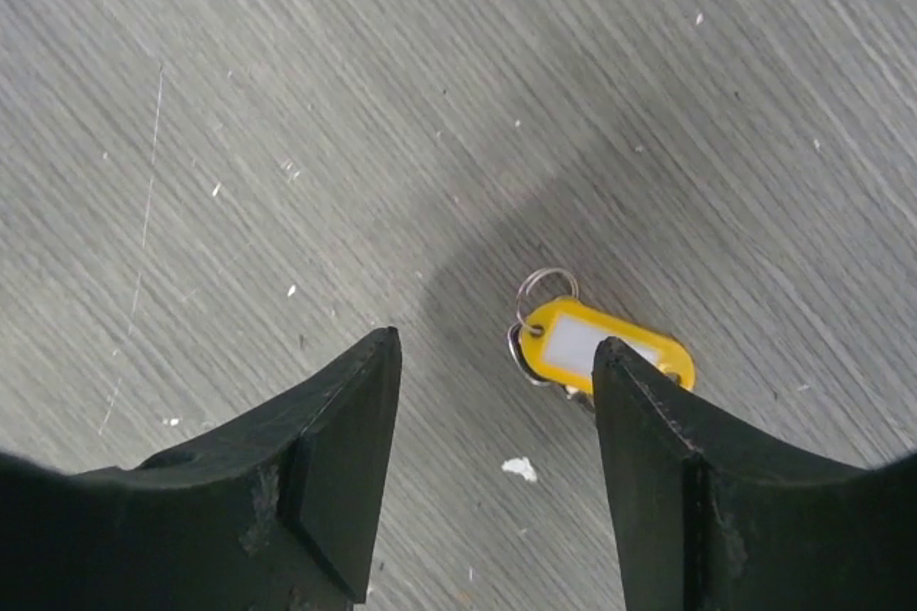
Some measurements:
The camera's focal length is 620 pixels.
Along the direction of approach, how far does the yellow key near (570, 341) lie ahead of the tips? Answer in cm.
1.2 cm
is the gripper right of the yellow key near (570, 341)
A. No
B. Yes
A.
